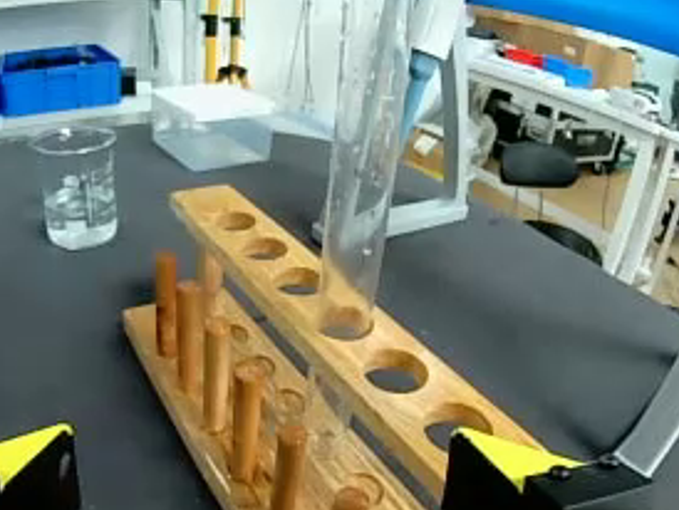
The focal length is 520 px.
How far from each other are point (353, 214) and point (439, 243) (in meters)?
0.294

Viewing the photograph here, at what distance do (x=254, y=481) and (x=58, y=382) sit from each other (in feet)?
0.419

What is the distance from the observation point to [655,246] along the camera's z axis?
2.538m

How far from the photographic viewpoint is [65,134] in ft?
1.193

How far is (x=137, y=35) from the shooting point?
6.786ft

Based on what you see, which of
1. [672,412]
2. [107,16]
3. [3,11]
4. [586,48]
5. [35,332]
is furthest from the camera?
[586,48]

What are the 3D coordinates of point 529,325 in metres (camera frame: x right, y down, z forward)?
(0.136, 0.050, 0.355)

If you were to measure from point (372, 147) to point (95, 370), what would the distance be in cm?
20.3

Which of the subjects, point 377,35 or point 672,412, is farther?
point 672,412

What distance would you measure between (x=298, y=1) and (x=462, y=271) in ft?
7.967

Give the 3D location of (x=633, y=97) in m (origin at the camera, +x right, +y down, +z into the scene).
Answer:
(1.038, -0.532, 1.555)

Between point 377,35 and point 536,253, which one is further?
point 536,253

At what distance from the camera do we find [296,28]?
8.230 feet

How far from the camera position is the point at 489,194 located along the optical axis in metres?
2.782

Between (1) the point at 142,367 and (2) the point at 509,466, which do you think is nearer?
(2) the point at 509,466

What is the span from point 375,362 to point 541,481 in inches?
4.15

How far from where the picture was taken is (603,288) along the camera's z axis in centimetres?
41.4

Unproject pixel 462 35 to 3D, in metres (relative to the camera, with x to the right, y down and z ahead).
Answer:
(0.104, -0.176, 0.392)

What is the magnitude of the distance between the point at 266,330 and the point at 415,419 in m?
0.183

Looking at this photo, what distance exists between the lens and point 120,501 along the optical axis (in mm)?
194

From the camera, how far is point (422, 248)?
438 millimetres

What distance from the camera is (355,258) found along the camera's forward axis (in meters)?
0.177

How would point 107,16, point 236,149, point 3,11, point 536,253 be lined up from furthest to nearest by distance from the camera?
point 107,16, point 3,11, point 236,149, point 536,253
